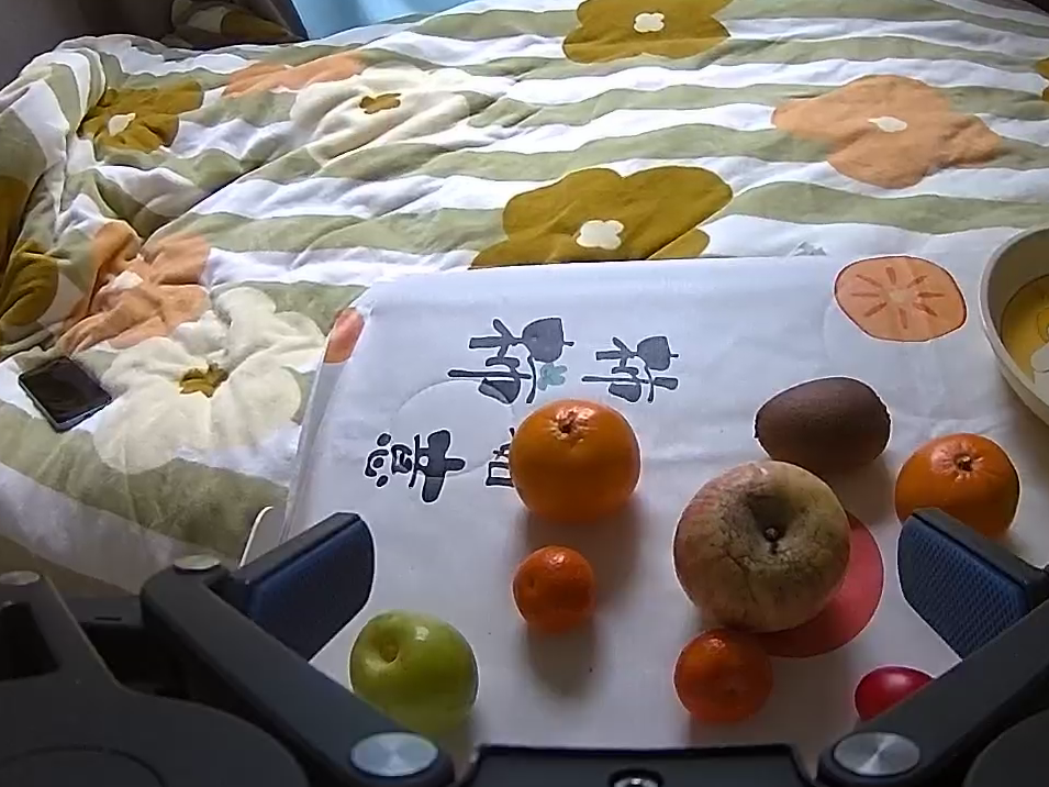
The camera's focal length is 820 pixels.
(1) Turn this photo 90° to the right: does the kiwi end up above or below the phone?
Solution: below
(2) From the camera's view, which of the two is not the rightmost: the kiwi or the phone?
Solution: the phone
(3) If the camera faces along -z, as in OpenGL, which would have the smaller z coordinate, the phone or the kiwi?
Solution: the phone
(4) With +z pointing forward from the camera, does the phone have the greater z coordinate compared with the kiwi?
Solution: yes
